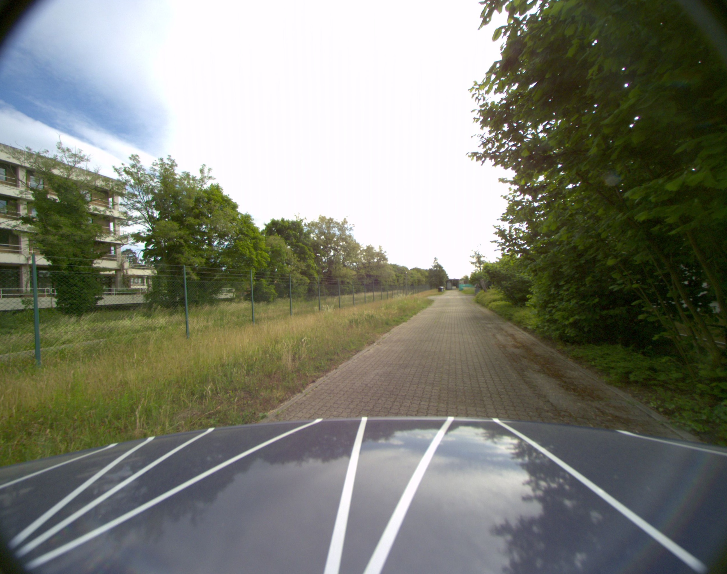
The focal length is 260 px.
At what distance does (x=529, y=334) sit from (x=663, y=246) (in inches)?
238

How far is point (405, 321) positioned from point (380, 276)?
58.2 metres

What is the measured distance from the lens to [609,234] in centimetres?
322

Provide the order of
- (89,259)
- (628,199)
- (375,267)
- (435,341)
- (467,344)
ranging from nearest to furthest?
(628,199)
(467,344)
(435,341)
(89,259)
(375,267)

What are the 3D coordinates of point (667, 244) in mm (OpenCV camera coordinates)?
(3029, -453, 2557)

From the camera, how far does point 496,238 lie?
7.71 m

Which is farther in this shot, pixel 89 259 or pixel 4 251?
pixel 4 251

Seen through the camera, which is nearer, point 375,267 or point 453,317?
point 453,317

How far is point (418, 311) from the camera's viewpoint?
692 inches

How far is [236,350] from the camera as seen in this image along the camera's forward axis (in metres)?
6.18

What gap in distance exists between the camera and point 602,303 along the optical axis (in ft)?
15.6

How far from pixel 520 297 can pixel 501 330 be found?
2642mm

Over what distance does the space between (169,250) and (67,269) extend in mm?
6467

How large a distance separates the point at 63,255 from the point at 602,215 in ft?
77.9

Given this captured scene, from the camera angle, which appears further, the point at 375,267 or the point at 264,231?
the point at 375,267

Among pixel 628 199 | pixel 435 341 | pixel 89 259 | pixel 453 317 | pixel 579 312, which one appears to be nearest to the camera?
pixel 628 199

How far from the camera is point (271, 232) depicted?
118ft

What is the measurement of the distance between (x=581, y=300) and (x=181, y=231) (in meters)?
23.0

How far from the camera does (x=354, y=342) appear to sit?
772 cm

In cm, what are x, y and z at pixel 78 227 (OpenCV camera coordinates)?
(-1811, -395, 1611)

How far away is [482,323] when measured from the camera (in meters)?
11.4

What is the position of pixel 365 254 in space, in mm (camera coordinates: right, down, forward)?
(8, -7828, 55859)

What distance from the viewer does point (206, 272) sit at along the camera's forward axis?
66.7 feet
